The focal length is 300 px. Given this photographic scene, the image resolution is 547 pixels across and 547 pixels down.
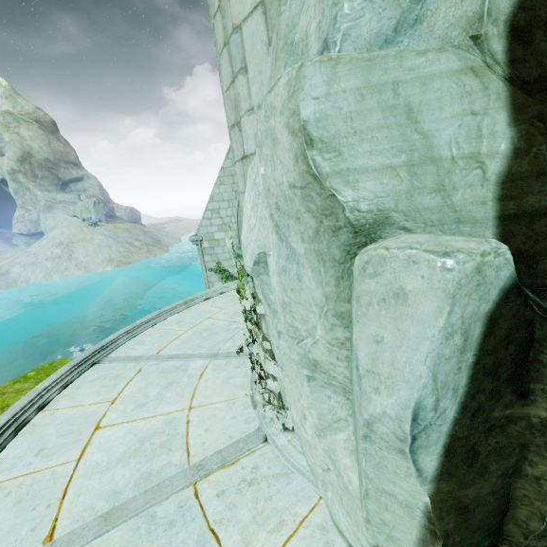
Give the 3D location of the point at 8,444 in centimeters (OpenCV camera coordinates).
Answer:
(-399, 256, 482)

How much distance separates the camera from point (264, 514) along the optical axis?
127 inches

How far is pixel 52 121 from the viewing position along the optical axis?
59.0 metres

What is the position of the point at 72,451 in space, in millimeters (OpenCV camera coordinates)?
(-2829, 2511, 4488)

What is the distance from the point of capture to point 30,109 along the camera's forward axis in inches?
2218

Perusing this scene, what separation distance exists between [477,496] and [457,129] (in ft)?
5.16

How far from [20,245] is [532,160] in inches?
3336

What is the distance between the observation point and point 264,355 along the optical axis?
409 centimetres

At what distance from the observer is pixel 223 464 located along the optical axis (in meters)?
3.85

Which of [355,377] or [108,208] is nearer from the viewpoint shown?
[355,377]

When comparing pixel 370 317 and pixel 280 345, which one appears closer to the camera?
pixel 370 317

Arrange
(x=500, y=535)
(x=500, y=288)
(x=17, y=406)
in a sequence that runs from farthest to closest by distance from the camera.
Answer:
(x=17, y=406)
(x=500, y=535)
(x=500, y=288)

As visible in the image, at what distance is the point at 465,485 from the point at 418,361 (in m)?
0.69

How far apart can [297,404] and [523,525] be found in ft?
5.50

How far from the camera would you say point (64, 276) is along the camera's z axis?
44.4m

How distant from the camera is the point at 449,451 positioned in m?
1.22

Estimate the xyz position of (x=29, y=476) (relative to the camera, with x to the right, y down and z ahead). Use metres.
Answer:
(-3.17, 2.64, 4.18)

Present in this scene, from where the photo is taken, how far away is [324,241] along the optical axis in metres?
1.58

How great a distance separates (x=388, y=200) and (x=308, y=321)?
964 millimetres

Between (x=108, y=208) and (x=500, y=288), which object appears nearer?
(x=500, y=288)

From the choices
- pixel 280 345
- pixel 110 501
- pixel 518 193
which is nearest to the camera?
pixel 518 193

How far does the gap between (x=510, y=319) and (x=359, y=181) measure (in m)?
0.80

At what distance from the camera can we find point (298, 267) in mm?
1854
